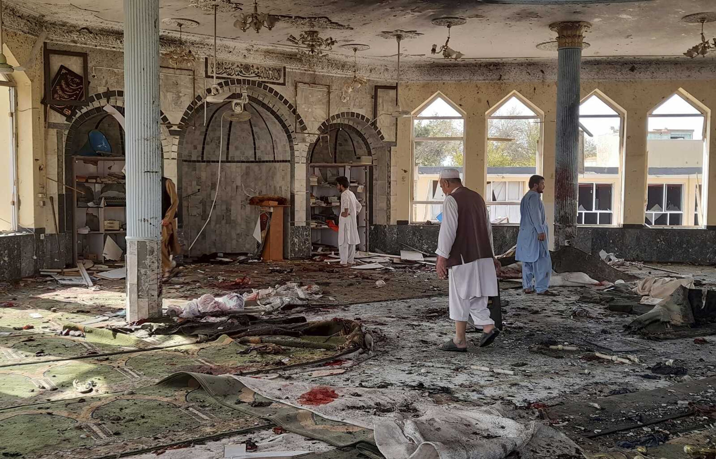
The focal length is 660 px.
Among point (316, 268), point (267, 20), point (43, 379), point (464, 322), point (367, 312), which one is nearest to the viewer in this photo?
point (43, 379)

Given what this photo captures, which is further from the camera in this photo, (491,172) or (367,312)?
(491,172)

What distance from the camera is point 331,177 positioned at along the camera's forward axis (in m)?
14.2

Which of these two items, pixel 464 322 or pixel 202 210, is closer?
pixel 464 322

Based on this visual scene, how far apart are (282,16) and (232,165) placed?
413 centimetres

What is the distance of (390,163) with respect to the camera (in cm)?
1363

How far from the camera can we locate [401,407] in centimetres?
407

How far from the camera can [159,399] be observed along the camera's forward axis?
13.8ft

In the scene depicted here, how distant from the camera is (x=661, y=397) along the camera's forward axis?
436 centimetres

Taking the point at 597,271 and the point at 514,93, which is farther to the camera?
the point at 514,93

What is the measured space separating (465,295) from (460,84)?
8.81m

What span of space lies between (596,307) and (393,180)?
6449mm

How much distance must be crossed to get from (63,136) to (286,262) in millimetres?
4297

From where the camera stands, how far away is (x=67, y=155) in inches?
416

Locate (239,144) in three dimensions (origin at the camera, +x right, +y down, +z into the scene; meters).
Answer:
(-2.41, -1.73, 13.42)

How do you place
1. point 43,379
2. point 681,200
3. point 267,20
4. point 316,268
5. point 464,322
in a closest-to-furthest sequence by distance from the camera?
point 43,379 < point 464,322 < point 267,20 < point 316,268 < point 681,200

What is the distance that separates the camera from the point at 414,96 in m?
13.6

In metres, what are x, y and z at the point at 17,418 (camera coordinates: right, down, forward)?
(-2.00, 1.11, 3.87)

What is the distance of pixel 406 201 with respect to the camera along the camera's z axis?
45.0ft

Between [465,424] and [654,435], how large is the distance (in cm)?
110

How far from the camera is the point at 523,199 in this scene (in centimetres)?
868

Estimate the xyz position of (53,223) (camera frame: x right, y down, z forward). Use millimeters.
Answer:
(-4782, -86, 10352)

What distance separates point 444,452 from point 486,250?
282 cm
